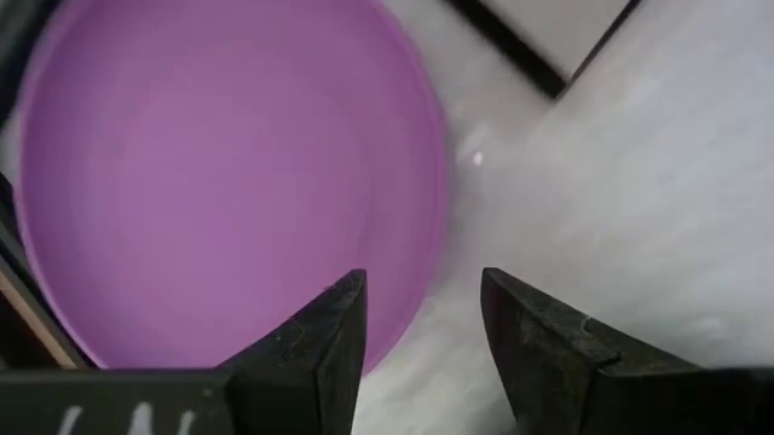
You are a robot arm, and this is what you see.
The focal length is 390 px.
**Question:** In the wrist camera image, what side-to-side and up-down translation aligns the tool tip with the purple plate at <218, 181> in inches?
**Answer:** 4.0 inches left; 0.2 inches up.

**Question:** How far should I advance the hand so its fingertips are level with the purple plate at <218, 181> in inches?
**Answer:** 4.1 inches.

